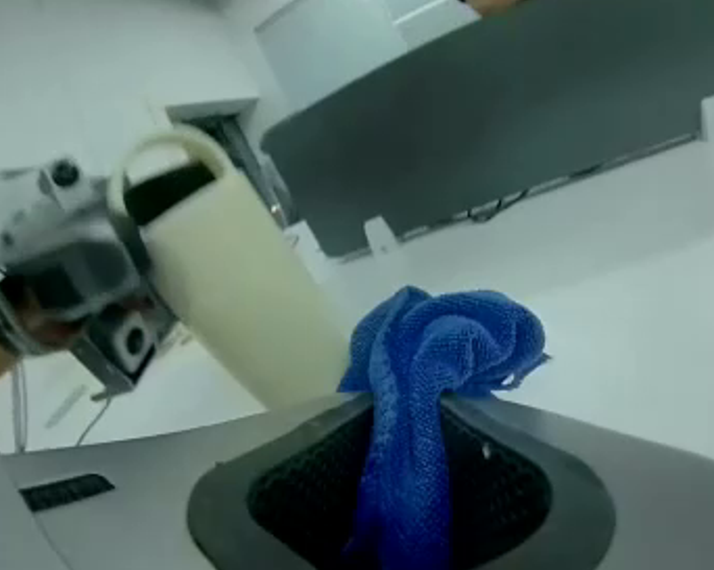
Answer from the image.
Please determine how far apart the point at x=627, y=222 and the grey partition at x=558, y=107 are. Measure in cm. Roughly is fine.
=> 18 centimeters
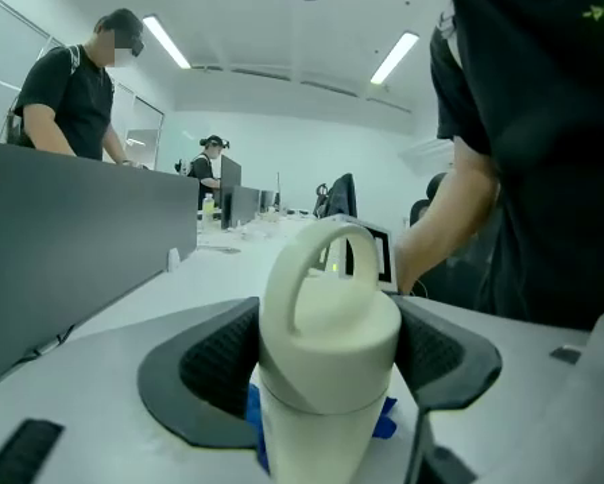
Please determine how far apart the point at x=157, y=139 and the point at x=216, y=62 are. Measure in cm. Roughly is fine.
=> 176 centimeters
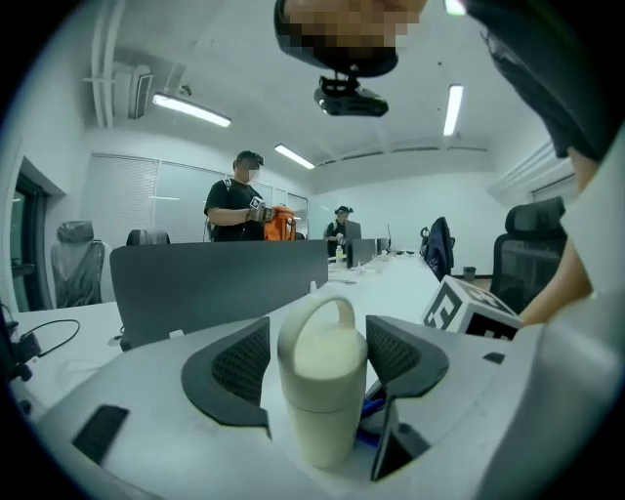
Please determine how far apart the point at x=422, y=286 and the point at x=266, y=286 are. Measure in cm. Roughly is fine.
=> 71 centimeters
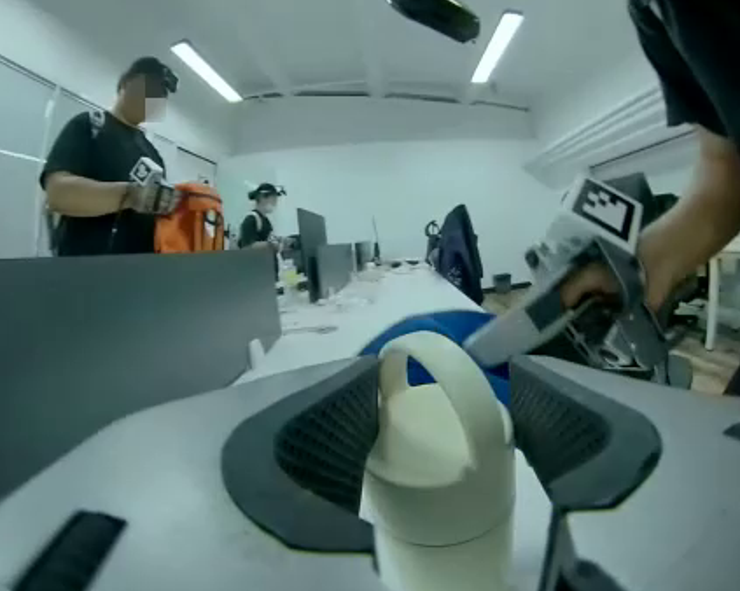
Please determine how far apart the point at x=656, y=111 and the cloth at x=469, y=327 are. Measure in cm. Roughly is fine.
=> 281 centimeters
